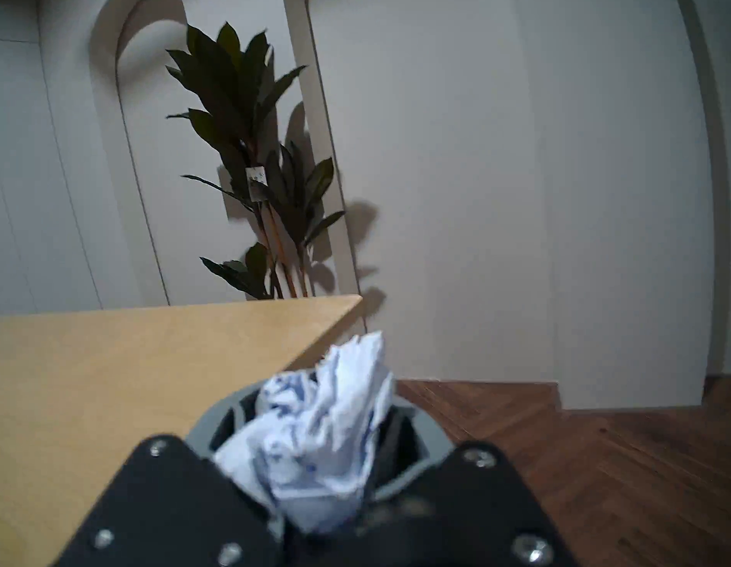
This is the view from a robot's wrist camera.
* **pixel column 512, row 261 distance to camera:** 1.47 m
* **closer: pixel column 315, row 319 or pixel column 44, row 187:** pixel column 315, row 319
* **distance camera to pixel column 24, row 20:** 1.62 m
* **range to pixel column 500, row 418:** 1.37 m
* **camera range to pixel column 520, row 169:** 1.37 m
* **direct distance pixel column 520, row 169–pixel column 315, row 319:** 1.24 m
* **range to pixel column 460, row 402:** 1.52 m
